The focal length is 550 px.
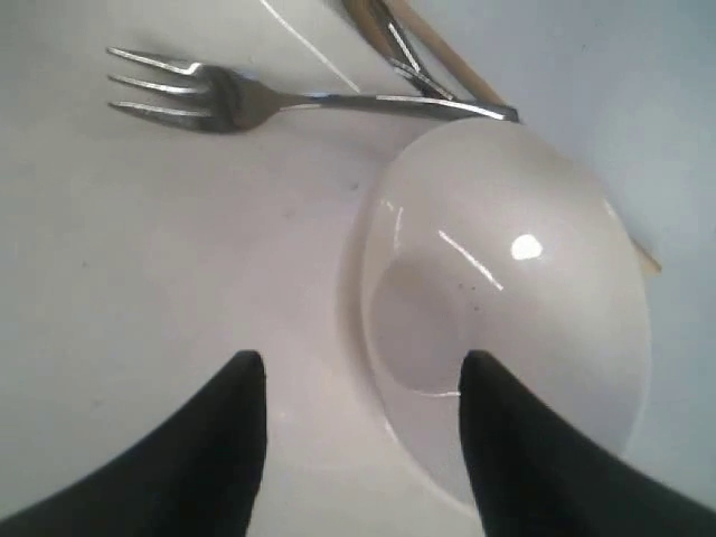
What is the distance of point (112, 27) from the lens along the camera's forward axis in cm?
16.9

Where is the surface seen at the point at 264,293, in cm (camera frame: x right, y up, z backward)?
(-3.1, -1.7, -18.2)

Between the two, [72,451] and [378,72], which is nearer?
[72,451]

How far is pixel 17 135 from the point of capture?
6.01 inches

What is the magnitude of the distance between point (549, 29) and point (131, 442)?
11.11 inches

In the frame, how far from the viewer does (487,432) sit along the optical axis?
9.9 cm

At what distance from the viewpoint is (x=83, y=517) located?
62 mm

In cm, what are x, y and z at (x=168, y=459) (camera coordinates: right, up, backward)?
(-2.6, -2.9, -7.6)

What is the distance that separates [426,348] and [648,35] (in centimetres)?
27.4

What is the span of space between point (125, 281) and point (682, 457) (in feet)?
0.86

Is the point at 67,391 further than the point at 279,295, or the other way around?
the point at 279,295

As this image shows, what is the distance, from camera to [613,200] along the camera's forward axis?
11.48 inches

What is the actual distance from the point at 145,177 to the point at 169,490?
0.12m

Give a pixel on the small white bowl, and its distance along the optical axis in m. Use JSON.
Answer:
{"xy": [509, 280], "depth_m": 0.214}

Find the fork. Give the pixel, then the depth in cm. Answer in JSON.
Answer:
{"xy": [214, 97], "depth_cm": 18.4}

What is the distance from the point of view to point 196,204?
176 mm

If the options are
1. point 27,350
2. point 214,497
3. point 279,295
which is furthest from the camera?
point 279,295

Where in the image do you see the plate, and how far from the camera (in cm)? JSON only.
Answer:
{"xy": [157, 269], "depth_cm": 16.6}

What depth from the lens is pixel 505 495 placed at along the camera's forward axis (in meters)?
0.09

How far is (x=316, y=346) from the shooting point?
0.613 ft
